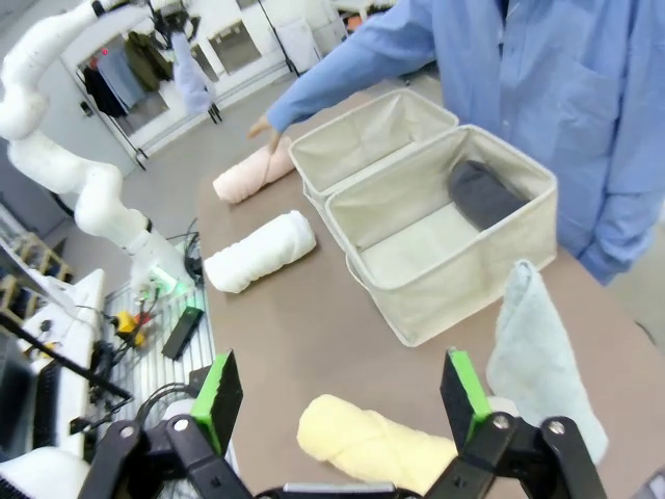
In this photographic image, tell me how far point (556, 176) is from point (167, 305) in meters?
0.992

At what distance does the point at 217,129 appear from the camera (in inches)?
152.47

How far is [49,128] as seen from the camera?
10.971 feet

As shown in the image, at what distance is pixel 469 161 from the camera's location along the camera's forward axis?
1.912 ft

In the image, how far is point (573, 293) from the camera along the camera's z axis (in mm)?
467

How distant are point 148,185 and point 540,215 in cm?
400.6

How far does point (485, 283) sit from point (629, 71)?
331mm

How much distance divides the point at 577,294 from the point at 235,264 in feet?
1.874

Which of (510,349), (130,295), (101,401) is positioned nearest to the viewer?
(510,349)

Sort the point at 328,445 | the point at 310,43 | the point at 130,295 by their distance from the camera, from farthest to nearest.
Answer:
1. the point at 310,43
2. the point at 130,295
3. the point at 328,445

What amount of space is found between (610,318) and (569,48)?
0.359 metres

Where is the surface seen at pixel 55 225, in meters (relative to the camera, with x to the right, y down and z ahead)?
(-3.577, -0.421, 3.901)

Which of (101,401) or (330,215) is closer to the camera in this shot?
(330,215)

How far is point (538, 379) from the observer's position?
1.061 ft

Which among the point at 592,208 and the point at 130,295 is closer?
the point at 592,208

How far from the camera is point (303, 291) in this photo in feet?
2.173

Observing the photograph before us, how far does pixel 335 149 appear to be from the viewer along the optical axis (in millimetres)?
770

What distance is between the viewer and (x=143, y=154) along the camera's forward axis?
4178 mm

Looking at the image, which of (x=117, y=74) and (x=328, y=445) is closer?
(x=328, y=445)

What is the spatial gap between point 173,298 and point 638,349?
1073 mm

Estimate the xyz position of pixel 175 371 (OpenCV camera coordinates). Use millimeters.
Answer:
(-390, 280, 843)

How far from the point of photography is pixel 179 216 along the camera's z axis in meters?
2.939

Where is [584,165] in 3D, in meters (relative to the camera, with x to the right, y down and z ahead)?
(0.338, -0.124, 0.417)
